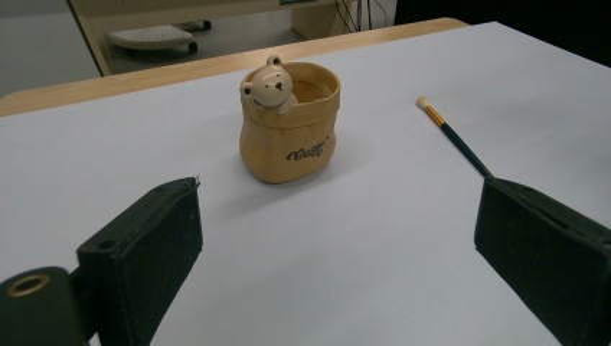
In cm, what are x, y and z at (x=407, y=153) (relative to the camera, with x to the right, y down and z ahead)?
(10.2, -1.9, 30.8)

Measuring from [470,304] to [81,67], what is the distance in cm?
145.2

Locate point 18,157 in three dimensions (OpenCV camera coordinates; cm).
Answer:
(-25.8, -1.3, 27.9)

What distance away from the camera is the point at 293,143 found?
240 mm

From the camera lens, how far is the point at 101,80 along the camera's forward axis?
415 millimetres

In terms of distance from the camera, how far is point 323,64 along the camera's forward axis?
43.8 cm

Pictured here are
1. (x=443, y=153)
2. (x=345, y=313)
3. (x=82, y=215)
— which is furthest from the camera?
(x=443, y=153)

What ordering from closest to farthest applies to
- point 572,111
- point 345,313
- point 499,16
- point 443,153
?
point 345,313 < point 443,153 < point 572,111 < point 499,16

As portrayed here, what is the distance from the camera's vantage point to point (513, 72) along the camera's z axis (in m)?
0.452

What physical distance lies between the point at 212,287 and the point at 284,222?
0.069 meters

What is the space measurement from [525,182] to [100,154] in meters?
0.393

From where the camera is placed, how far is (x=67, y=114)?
327 mm

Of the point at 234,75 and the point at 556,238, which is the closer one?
the point at 556,238

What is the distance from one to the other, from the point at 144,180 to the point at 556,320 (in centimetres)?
27.6

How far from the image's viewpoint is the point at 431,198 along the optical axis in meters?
0.266

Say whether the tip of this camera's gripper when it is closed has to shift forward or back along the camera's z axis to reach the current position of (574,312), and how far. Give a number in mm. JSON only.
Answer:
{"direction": "back", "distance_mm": 49}

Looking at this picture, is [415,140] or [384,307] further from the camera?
[415,140]

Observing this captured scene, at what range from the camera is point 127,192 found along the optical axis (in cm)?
25.5

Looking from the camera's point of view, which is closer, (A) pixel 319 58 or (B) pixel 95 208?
(B) pixel 95 208

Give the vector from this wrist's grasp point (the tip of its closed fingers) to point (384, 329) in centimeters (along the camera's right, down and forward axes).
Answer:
(3.7, 8.8, 7.4)

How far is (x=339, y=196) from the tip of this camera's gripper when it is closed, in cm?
15.1

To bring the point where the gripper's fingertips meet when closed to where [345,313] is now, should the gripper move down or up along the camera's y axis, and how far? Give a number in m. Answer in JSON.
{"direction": "down", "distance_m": 0.081}

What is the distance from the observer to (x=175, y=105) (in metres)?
0.348

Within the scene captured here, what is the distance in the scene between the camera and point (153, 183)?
263 millimetres

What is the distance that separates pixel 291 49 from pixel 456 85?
25.7 cm

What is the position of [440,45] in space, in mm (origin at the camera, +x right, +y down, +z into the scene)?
(225, -210, 513)

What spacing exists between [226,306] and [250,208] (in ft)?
0.258
